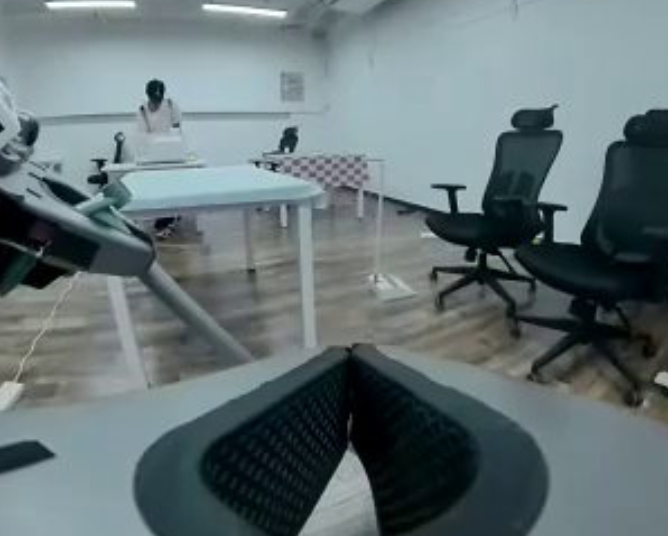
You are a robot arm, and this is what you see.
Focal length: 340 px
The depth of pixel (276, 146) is 5.71 m.
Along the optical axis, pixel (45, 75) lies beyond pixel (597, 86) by 1.99 m.
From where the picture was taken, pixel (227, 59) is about 4.80 m away.
